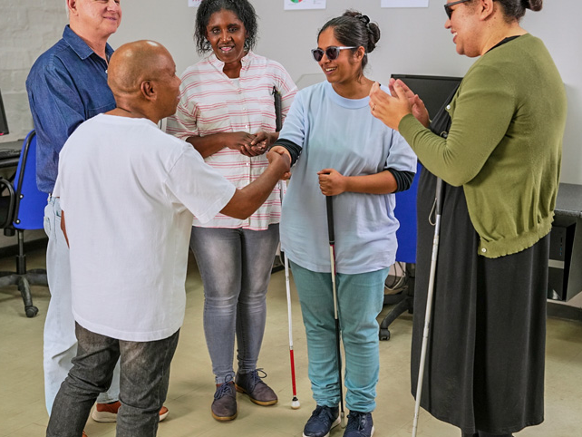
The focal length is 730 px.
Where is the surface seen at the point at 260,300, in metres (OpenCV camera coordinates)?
(-0.12, 0.33, 2.96)

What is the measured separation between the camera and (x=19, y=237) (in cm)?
432

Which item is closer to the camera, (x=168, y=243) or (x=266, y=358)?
(x=168, y=243)

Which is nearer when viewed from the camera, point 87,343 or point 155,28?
point 87,343

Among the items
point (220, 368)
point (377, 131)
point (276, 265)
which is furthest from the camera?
point (276, 265)

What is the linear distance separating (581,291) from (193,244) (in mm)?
2192

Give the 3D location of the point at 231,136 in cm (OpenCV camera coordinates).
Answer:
(-22, -30, 267)

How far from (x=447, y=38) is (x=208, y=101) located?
1.89 metres

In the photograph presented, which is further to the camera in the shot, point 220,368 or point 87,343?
point 220,368

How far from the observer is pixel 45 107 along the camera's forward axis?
7.81 feet

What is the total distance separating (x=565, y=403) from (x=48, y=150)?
2.27 meters

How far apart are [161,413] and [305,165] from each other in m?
1.16

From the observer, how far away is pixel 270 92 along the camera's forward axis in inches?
110

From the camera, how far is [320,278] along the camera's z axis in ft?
8.47

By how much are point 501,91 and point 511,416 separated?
3.03 ft

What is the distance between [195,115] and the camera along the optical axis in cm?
278

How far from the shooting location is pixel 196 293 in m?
4.43

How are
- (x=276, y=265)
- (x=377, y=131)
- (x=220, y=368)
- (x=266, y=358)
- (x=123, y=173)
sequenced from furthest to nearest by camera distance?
(x=276, y=265) → (x=266, y=358) → (x=220, y=368) → (x=377, y=131) → (x=123, y=173)

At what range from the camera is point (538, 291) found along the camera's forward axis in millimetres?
2077

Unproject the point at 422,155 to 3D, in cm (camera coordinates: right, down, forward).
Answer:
(35, -17, 196)

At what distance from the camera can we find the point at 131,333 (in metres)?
2.02

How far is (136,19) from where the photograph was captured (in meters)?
5.21

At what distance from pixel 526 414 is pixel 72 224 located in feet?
4.62
